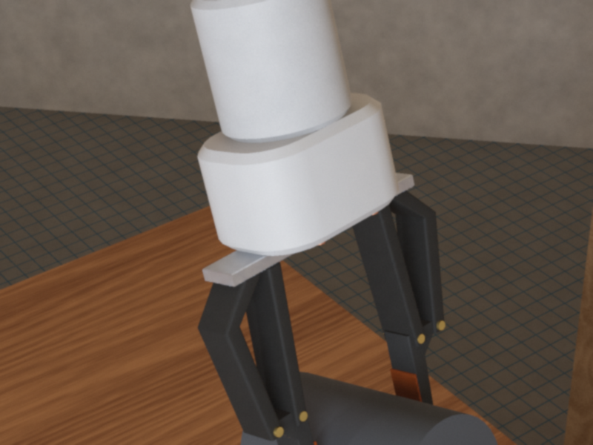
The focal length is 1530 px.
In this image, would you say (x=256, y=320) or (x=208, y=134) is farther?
(x=208, y=134)

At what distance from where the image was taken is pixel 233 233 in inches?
25.96

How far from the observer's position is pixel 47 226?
9.683 feet

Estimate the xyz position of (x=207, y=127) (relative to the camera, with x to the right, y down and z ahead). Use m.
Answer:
(-0.191, -0.204, 3.260)

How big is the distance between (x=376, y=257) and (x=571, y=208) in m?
2.330

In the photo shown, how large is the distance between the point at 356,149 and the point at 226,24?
8.0cm

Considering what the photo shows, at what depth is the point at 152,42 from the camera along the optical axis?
10.479 ft

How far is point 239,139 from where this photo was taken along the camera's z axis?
65.0 cm

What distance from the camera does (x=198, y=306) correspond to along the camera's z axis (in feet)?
4.754

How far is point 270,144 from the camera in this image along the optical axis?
25.25 inches

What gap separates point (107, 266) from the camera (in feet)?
4.934

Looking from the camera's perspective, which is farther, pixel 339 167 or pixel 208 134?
pixel 208 134

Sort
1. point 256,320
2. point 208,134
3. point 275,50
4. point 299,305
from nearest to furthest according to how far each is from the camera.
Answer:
point 275,50 < point 256,320 < point 299,305 < point 208,134

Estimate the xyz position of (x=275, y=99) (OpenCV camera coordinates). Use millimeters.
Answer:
(-9, -51, 635)

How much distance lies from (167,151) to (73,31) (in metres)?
0.326

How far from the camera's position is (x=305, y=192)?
0.640 meters

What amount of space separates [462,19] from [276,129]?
8.103 feet

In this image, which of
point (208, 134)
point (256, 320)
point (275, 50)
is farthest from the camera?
point (208, 134)

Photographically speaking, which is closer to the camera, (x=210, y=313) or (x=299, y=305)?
(x=210, y=313)

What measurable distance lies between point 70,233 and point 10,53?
53.4 centimetres

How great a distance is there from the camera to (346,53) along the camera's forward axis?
3139 millimetres

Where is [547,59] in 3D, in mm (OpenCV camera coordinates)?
(506, -328, 3080)

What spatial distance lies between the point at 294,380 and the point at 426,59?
2495mm
